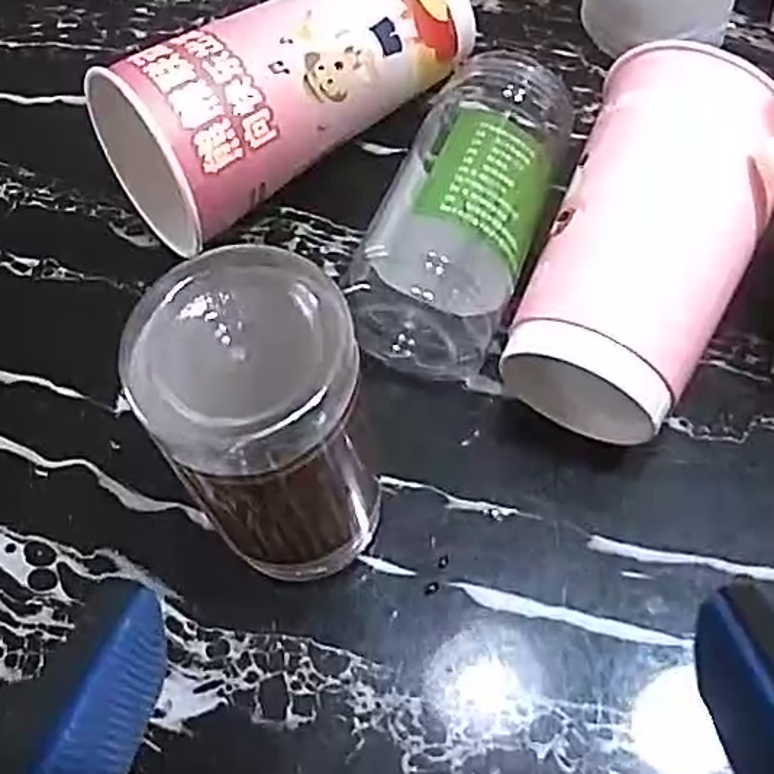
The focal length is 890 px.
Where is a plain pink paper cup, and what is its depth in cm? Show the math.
Pixel: (645, 252)
Opposite edges: (565, 195), (735, 289)
Size in the image = sqrt((735 - 565)^2 + (289 - 195)^2) = 194 px
Actual size: about 6.9 cm
Depth = focal length * actual size / size in the image = 890 * 6.9 / 194 = 31.7 cm
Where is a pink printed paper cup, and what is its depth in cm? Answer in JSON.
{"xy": [276, 107], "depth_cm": 33.6}
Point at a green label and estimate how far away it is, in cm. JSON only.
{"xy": [471, 216], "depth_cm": 31.4}
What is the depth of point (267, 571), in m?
0.295
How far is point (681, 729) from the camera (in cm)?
27.6
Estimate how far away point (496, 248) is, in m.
0.316
